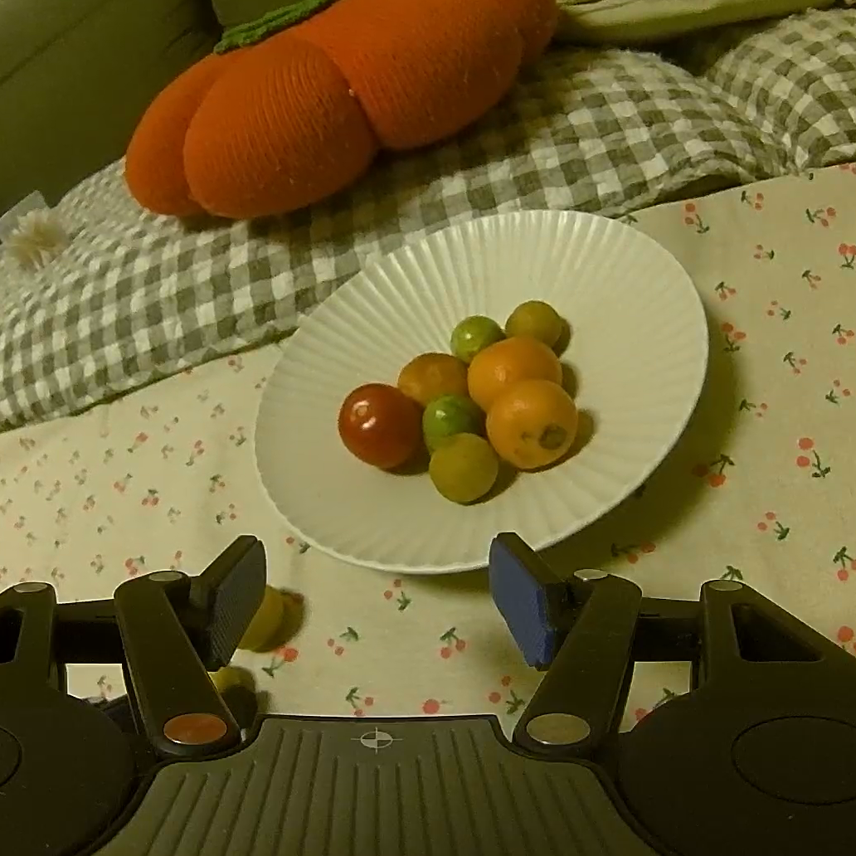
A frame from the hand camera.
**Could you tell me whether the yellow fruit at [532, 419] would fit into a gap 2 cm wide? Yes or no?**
No.

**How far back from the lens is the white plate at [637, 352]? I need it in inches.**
Around 9.7 in.

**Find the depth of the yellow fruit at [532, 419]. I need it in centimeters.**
Its depth is about 22.6 cm.

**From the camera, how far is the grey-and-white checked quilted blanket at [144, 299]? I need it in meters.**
0.441 m from the camera.

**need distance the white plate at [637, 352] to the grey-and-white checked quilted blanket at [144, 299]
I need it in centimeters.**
Around 35.1 cm, point to point.

